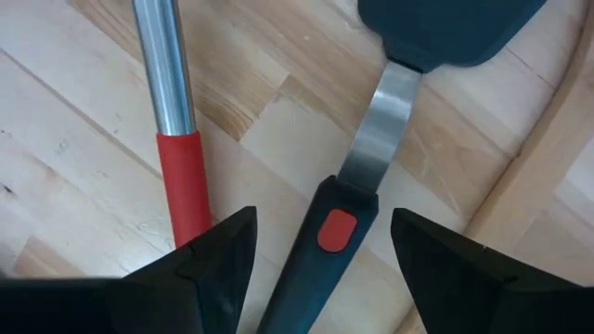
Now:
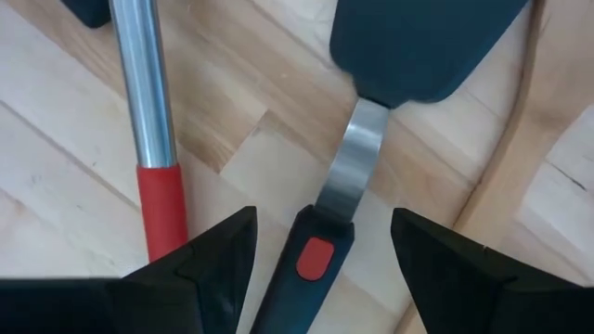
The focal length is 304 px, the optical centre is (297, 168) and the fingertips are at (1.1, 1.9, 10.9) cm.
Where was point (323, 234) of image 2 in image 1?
[345, 206]
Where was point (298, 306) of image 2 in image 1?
[318, 277]
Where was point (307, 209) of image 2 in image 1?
[329, 180]
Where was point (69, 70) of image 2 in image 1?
[85, 35]
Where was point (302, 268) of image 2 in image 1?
[323, 240]
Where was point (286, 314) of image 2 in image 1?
[306, 284]
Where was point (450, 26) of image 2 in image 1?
out of view
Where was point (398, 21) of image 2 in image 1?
out of view
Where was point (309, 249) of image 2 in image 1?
[330, 221]
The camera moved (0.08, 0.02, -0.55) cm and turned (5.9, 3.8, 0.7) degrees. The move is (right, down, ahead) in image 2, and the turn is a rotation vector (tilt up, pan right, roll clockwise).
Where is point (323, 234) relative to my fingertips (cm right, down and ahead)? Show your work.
In image 1: (345, 206)
Lens distortion: small
Without the rotation = (345, 206) rotated by (-5.9, -3.8, -0.7) degrees = (326, 237)
Disparity in x = 326 - 323 = 3 px, too small to triangulate
Estimated depth ≈ 12.8 cm
Right of the camera = (x - centre x) × depth / focal length = (323 - 297) × 12.8 / 304 = 1.1 cm
Down from the camera = (y - centre y) × depth / focal length = (234 - 168) × 12.8 / 304 = 2.8 cm
From the fingertips = (right, down, depth) - fingertips = (1.1, 2.8, 12.8) - (1.1, 1.9, 10.9) = (0.0, 0.9, 1.9) cm
Between the fingers? maybe
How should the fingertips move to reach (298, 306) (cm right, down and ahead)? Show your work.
In image 1: (318, 277)
Lens distortion: small
Without the rotation = (318, 277) rotated by (-5.9, -3.8, -0.7) degrees = (300, 313)
Disparity in y = 313 - 306 = 7 px, too small to triangulate
Estimated depth ≈ 13.5 cm
Right of the camera = (x - centre x) × depth / focal length = (298 - 297) × 13.5 / 304 = 0.0 cm
Down from the camera = (y - centre y) × depth / focal length = (306 - 168) × 13.5 / 304 = 6.1 cm
From the fingertips = (right, down, depth) - fingertips = (0.0, 6.1, 13.5) - (1.1, 1.9, 10.9) = (-1.1, 4.2, 2.6) cm
Between the fingers? no
